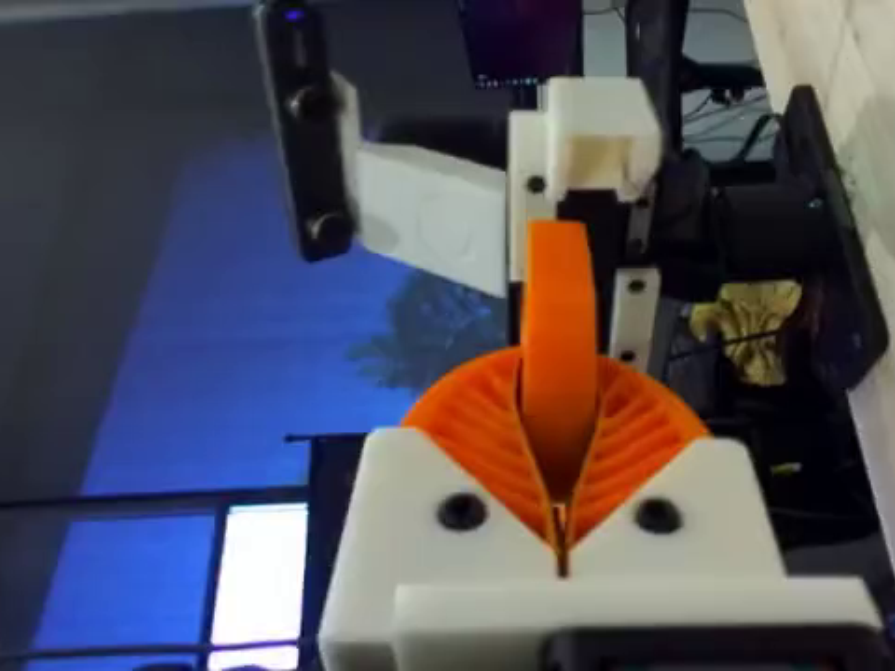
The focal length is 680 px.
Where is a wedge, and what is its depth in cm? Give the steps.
Pixel: (560, 315)
Endpoints: (521, 362), (599, 362)
Span in pixels = 599 - 521 = 78 px
True span: about 2.0 cm
Depth = focal length * true span / span in pixels = 680 * 2.0 / 78 = 17.4 cm
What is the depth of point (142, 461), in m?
2.353
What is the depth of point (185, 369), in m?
2.473
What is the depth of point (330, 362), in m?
2.488
